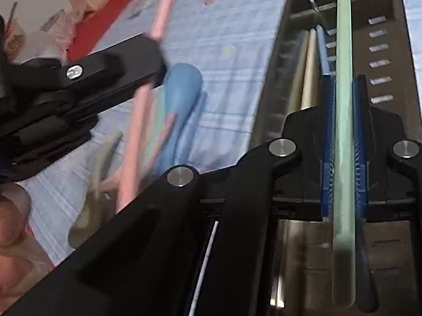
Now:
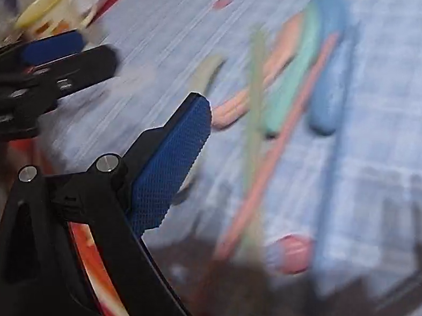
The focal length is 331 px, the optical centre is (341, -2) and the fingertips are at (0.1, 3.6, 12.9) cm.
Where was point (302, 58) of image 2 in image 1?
[153, 138]
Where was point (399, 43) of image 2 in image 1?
[229, 113]
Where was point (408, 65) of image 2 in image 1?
[231, 136]
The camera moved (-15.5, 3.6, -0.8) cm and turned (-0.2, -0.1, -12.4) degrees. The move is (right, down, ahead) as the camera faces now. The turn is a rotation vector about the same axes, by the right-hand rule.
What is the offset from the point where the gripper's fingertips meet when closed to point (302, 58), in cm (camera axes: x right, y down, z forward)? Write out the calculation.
In image 1: (153, 138)
Lens distortion: too large to triangulate
Estimated depth: about 25.1 cm
Right of the camera = (x - centre x) * depth / focal length = (302 - 341) * 25.1 / 331 = -3.0 cm
Down from the camera = (y - centre y) * depth / focal length = (58 - (-2)) * 25.1 / 331 = 4.5 cm
From the fingertips = (right, down, depth) - fingertips = (-3.0, 4.5, 25.1) - (0.1, 3.6, 12.9) = (-3.1, 0.9, 12.2) cm
Between the fingers? no
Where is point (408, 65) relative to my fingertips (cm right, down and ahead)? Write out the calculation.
In image 1: (231, 136)
Lens distortion: too large to triangulate
Estimated depth: about 23.8 cm
Right of the camera = (x - centre x) * depth / focal length = (408 - 341) * 23.8 / 331 = 4.8 cm
Down from the camera = (y - centre y) * depth / focal length = (65 - (-2)) * 23.8 / 331 = 4.8 cm
From the fingertips = (right, down, depth) - fingertips = (4.8, 4.8, 23.8) - (0.1, 3.6, 12.9) = (4.7, 1.2, 10.9) cm
Between the fingers? no
